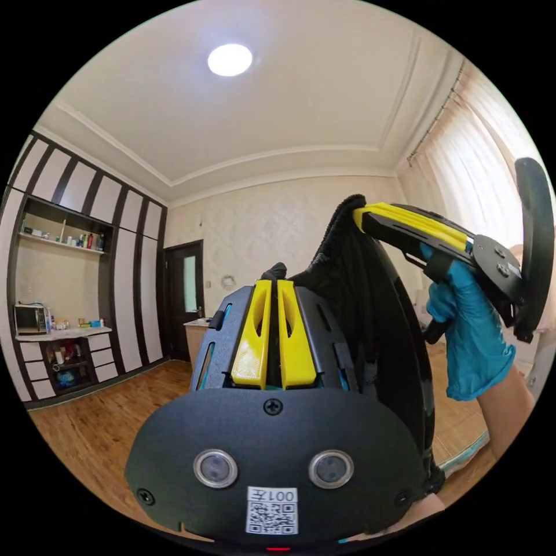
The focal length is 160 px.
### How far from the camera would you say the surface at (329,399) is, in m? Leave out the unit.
0.049

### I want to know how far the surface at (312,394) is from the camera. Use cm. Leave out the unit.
5.1

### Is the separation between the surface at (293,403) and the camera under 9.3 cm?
Yes

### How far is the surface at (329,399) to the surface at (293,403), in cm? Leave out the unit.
1.3

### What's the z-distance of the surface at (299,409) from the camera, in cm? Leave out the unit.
4.6

